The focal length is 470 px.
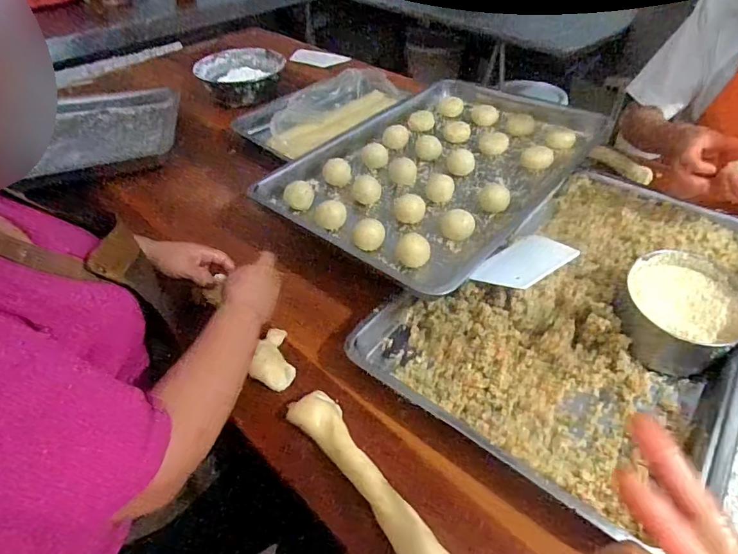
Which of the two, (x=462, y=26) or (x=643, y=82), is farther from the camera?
(x=462, y=26)

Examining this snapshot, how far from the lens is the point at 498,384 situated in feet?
1.855

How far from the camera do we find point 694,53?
821mm

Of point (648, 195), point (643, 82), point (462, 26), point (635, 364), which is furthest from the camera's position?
point (462, 26)

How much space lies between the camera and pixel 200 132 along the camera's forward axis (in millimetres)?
1032

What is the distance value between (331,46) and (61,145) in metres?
1.332

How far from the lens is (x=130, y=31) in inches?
63.89

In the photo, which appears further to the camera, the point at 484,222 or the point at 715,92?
the point at 715,92

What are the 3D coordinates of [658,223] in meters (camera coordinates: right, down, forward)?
(0.450, -0.082, 0.731)

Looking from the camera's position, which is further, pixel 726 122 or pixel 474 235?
pixel 726 122

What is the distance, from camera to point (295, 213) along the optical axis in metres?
0.766

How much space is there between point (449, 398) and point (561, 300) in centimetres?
20.5

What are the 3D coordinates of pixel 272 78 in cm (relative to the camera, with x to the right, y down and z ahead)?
(-23.6, -48.2, 114.6)

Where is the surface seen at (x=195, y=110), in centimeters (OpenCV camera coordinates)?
(-39.5, -37.8, 107.3)

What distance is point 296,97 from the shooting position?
1.067 metres

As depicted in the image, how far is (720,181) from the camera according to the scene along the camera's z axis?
2.187 ft

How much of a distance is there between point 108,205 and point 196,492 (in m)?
0.472

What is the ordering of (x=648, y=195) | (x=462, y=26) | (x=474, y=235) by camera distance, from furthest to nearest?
(x=462, y=26), (x=648, y=195), (x=474, y=235)

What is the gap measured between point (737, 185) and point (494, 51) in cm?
133.5

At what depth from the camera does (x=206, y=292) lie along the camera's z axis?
26.01 inches

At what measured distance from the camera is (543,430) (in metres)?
0.523

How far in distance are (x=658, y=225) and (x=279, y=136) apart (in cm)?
69.6

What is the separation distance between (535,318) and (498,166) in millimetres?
353
